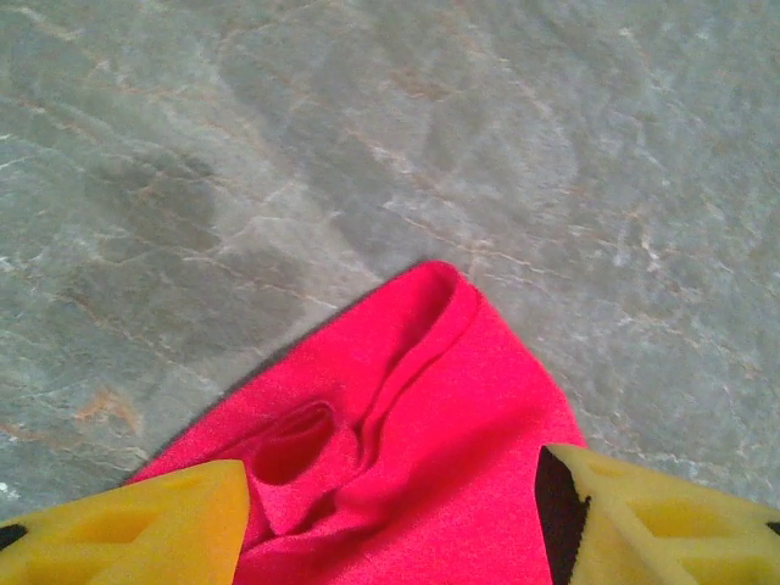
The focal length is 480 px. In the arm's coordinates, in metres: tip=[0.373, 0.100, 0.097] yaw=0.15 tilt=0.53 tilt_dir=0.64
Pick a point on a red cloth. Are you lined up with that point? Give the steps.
Red cloth: at (388, 441)
Going straight down, the gripper lands at: (280, 349)
Error right in the picture ≈ 0.036 m
Error up in the picture ≈ -0.040 m
Picture right, in the arm's axes = (cos(yaw), sin(yaw)) = (cos(0.15), sin(0.15)) = (0.989, 0.149)
Picture up, in the arm's axes = (-sin(yaw), cos(yaw)) = (-0.149, 0.989)
Move = error right * picture right + error up * picture up = 0.036 * (0.989, 0.149) + (-0.040) * (-0.149, 0.989) = (0.042, -0.034) m
Goal = tip + move = (0.373, 0.100) + (0.042, -0.034) = (0.415, 0.066) m
Length of the move = sqrt(0.042^2 + (-0.034)^2) = 0.054 m
Lined up (within 0.02 m)? 0.054 >= 0.02, so no
